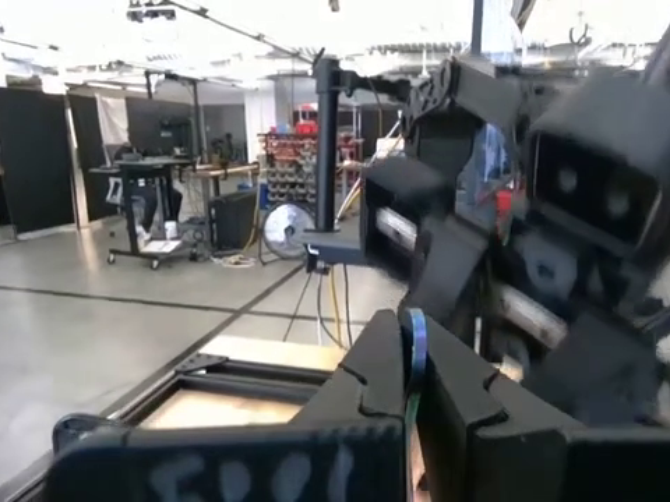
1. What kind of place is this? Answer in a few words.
A workshop or robotics lab
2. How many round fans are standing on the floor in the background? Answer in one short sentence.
There is one round fan on the floor.
3. The point at 141,73: more than 40 ft from the lens or not? Write 1 for yes and 0 for no.
0
4. At what distance from the camera does the spot at 418,342 appear?
About 0.3 ft.
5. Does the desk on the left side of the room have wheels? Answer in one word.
Yes
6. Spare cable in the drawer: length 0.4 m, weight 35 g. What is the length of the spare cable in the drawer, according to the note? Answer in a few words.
0.4 m
7. what is distance between the spot at 418,342 and the point at 577,158
About 0.3 ft.
